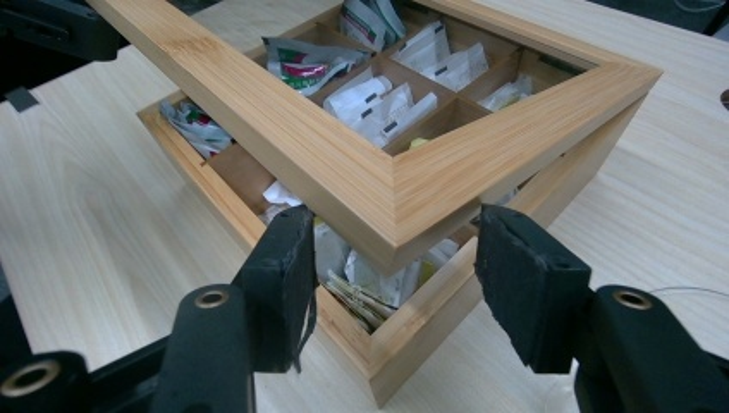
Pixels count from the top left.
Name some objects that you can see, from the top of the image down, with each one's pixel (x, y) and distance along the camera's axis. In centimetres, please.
white tea bag: [428, 47]; 28.0 cm
white tea bag: [459, 69]; 26.3 cm
white tea bag: [363, 92]; 25.7 cm
white tea bag: [509, 93]; 24.7 cm
white tea bag: [396, 102]; 24.9 cm
white tea bag: [427, 105]; 22.7 cm
wooden tea box: [549, 109]; 17.3 cm
white tea bag: [275, 193]; 25.5 cm
white tea bag: [275, 209]; 25.4 cm
white tea bag: [332, 252]; 19.5 cm
white tea bag: [442, 252]; 18.5 cm
white tea bag: [394, 289]; 16.2 cm

